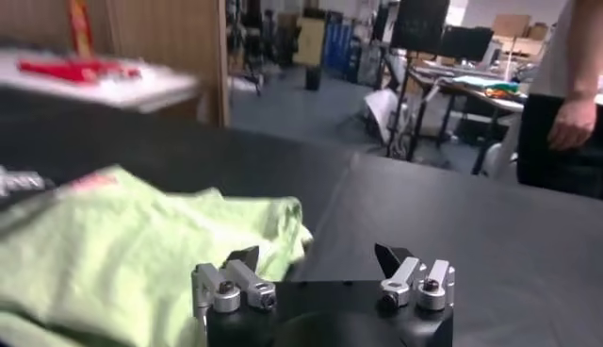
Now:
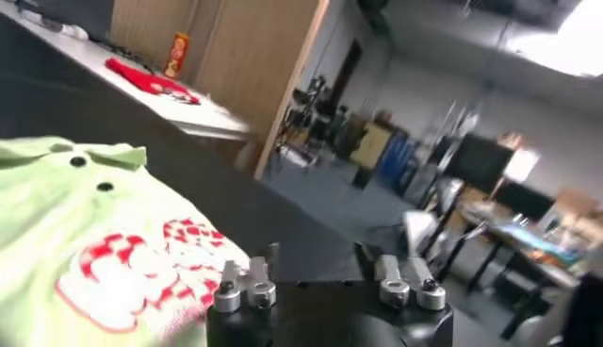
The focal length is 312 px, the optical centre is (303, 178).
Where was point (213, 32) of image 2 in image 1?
out of view
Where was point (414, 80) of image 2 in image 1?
out of view
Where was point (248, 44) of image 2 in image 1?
out of view
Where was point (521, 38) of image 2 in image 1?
out of view
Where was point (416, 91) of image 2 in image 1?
out of view
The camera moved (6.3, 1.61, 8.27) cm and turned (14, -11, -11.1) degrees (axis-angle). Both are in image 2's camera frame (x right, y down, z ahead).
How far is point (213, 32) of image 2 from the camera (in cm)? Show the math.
In image 1: out of view, so can't triangulate
Depth by eye ≈ 149.2 cm
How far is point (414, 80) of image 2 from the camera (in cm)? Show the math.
In image 1: out of view, so can't triangulate
Depth by eye ≈ 564.0 cm
